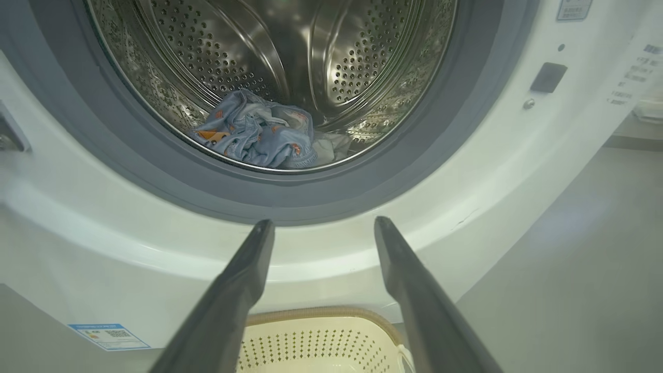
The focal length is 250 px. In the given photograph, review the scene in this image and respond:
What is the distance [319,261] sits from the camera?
0.979 feet

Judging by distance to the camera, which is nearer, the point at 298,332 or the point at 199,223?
the point at 199,223

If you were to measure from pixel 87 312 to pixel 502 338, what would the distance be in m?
0.66

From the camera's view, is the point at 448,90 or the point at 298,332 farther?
the point at 298,332

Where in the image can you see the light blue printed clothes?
(254, 137)

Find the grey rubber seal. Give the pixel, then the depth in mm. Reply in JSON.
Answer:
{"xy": [311, 202], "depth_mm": 247}

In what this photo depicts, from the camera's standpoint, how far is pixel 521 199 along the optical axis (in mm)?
245

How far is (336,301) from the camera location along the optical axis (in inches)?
13.75

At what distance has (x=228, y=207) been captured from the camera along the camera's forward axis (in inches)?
9.43

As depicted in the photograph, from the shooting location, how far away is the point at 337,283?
313mm

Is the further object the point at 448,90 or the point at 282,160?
the point at 282,160

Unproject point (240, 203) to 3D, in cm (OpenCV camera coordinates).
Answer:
(-8.3, 2.3, 24.0)

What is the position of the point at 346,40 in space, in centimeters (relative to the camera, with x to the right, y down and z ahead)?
(3.2, -24.6, 44.6)

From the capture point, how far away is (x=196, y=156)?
25.4 cm

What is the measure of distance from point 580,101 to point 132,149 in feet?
1.15

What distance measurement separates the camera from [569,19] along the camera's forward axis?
0.15 m

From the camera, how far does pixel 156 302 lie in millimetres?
298

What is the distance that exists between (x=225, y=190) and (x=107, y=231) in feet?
0.37

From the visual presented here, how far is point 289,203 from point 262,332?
0.22 meters
